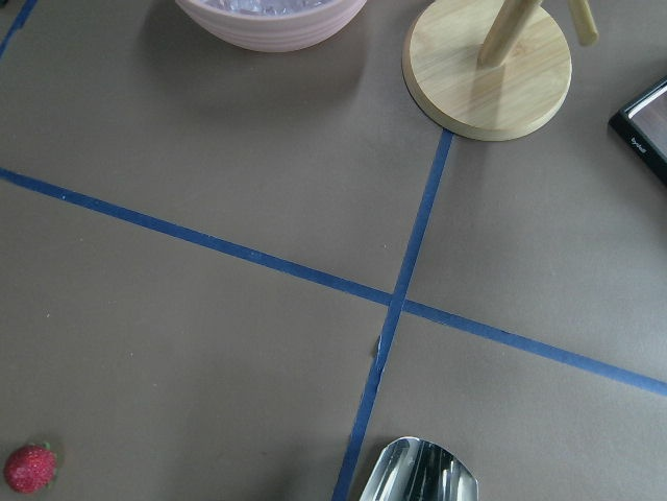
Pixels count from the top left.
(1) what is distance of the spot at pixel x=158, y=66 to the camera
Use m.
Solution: Roughly 0.429 m.
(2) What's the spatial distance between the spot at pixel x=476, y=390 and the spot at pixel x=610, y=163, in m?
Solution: They're about 0.231 m apart.
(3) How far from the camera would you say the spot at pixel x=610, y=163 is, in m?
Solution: Close to 0.421 m.
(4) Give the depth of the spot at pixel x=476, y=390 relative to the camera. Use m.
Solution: Estimated at 0.373 m.
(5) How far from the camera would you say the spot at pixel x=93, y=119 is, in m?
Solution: That's 0.416 m.
